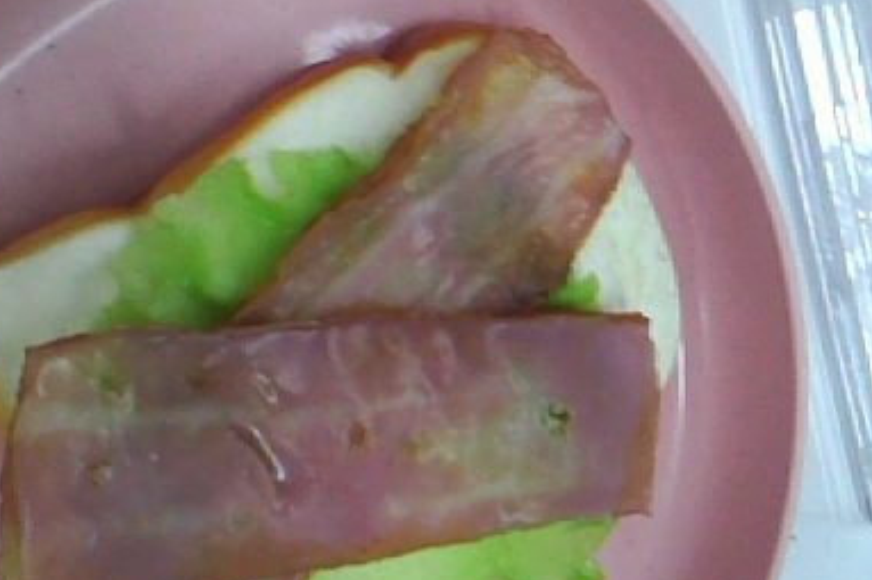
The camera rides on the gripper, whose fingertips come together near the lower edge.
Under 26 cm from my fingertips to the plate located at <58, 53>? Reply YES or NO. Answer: YES
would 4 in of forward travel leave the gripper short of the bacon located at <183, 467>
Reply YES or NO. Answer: NO
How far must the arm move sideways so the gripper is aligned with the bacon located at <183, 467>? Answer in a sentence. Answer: For the fingers to line up with the bacon located at <183, 467>, the hand should shift 1.5 in left.
